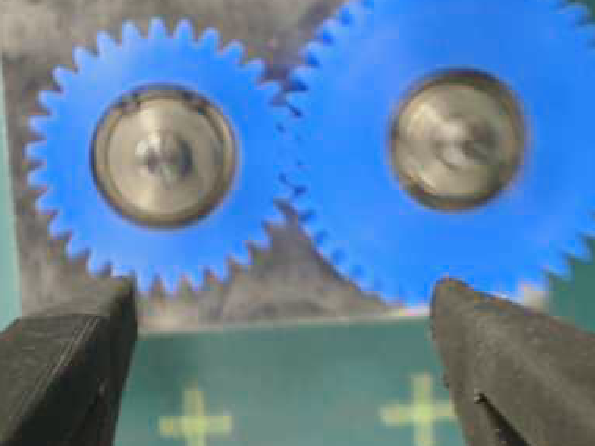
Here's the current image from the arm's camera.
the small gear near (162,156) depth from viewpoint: 0.225 m
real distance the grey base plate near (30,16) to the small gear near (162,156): 0.072 m
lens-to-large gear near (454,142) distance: 0.236 m
